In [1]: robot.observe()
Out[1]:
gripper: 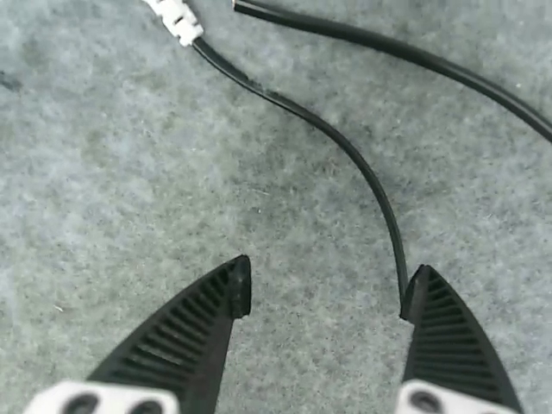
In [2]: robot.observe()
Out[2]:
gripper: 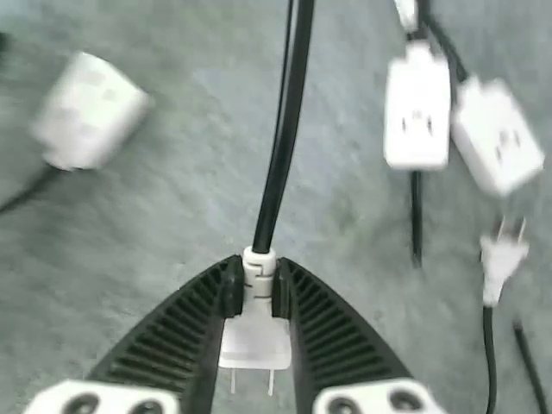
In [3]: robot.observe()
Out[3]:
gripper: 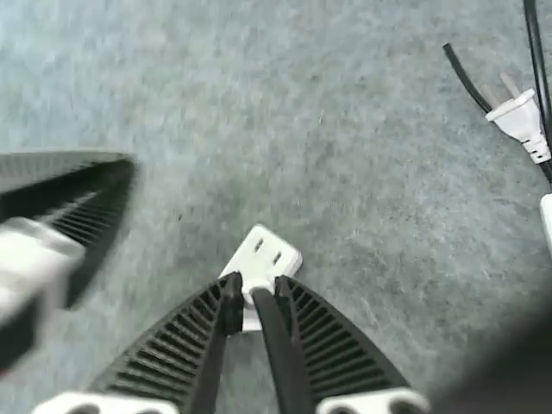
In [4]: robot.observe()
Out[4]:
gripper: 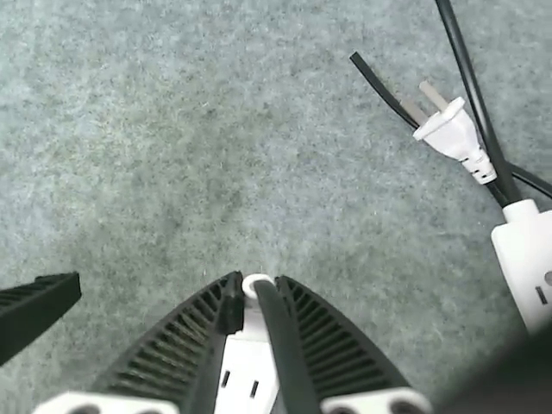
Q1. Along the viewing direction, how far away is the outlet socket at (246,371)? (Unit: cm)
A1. 16.1cm.

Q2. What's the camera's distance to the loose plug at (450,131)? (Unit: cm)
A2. 16.8cm.

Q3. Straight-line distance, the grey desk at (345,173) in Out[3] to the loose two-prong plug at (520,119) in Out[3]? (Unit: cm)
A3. 9.6cm.

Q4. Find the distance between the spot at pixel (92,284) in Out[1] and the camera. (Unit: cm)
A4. 14.4cm.

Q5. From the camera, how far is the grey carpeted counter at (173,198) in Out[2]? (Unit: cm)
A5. 21.1cm.

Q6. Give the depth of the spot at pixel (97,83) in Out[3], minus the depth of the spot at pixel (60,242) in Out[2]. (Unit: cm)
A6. 5.9cm.

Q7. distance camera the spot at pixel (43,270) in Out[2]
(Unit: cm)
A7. 21.1cm.

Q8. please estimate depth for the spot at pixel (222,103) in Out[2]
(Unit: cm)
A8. 20.5cm.

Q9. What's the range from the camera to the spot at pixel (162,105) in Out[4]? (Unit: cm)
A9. 21.2cm.

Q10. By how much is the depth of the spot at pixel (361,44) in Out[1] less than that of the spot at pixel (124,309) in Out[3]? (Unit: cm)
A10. 9.4cm.

